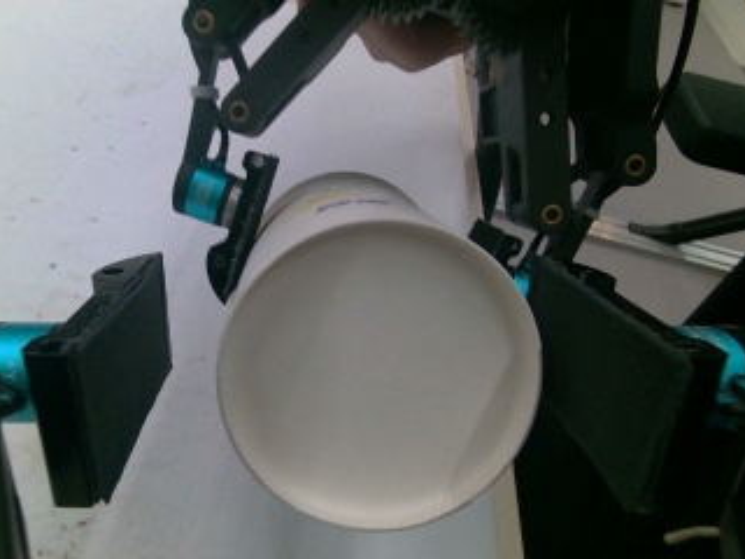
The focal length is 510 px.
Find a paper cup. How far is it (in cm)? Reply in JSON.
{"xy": [380, 350], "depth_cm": 7.7}
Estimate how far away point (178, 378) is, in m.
0.204
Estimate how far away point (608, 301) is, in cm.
8.3
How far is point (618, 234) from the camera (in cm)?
116.2
